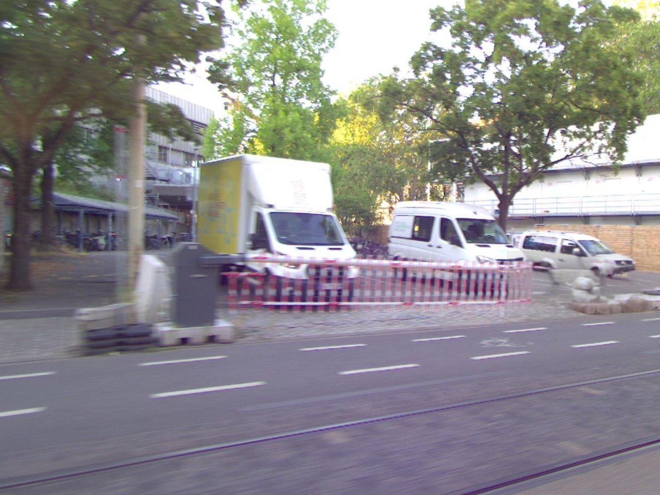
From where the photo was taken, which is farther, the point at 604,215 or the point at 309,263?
the point at 604,215

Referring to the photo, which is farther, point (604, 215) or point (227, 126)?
point (604, 215)

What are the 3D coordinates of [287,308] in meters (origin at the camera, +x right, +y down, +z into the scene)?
(-0.81, 1.13, 10.14)

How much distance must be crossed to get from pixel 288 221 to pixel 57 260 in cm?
928

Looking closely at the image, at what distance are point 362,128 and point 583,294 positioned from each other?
56.8 m

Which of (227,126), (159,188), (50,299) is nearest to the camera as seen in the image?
(50,299)

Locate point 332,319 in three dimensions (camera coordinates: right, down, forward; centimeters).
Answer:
(7, 121, 919)

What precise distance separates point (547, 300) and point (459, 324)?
4335mm

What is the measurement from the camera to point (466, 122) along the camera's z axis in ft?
55.7

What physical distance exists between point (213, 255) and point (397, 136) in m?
62.7

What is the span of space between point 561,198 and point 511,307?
2307 cm

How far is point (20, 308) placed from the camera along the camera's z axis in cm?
974

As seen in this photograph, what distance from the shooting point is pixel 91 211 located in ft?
111

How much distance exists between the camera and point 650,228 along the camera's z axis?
2674 cm

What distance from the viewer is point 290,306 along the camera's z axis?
400 inches

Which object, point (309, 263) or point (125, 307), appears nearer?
point (125, 307)

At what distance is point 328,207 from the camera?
12.6 m

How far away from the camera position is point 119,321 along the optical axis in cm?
740

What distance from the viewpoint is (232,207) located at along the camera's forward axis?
12.8 meters

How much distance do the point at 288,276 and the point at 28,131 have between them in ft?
22.1

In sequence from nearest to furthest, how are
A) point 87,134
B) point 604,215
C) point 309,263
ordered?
1. point 309,263
2. point 87,134
3. point 604,215

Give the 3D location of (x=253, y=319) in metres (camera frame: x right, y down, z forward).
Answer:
(-1.26, 1.16, 8.85)

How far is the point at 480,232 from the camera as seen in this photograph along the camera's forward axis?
1425 cm
